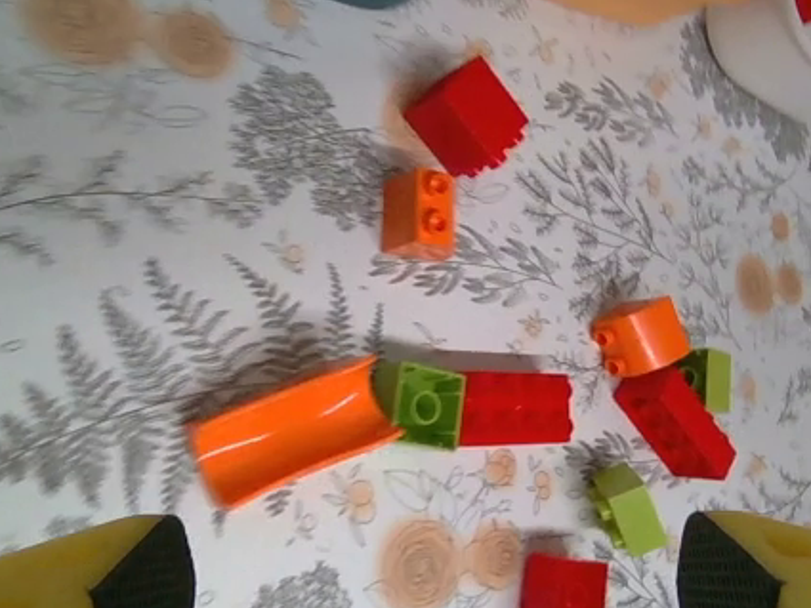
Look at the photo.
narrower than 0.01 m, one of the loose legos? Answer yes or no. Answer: No
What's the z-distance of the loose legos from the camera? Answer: Approximately 0.324 m
